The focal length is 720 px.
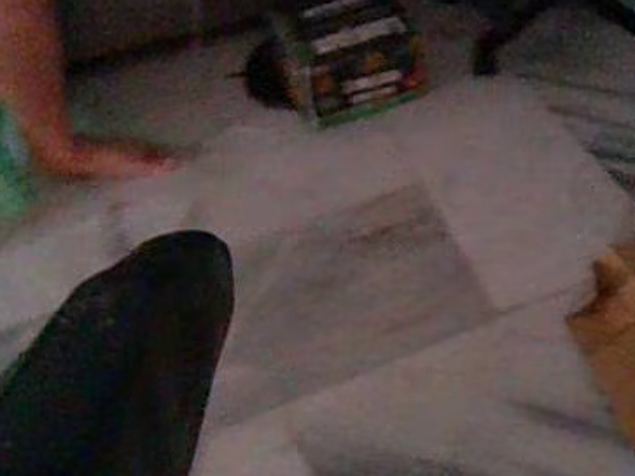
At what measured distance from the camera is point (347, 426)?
901 mm

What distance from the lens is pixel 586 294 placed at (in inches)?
37.64

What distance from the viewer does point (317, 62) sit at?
1219 mm

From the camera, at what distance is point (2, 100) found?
1.220 metres

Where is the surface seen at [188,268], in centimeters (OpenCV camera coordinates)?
(-1.5, 0.4, 8.9)

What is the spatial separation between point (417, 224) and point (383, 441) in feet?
1.196

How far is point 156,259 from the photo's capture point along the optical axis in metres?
0.086

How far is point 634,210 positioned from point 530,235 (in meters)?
0.170

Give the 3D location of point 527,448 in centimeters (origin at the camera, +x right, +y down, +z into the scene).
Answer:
(25.0, 25.4, 83.2)

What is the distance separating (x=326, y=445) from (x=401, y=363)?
0.145m

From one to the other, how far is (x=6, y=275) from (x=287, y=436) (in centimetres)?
57.4

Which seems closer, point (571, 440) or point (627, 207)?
point (571, 440)

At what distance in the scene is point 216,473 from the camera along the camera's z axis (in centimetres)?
89.7

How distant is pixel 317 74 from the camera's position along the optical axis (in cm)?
123.4

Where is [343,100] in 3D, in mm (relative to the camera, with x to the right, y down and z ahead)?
(48, -246, 1286)

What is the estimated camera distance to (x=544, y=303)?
963 mm

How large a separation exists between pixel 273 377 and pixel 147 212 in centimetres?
42.4

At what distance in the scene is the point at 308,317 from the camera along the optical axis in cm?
102.5
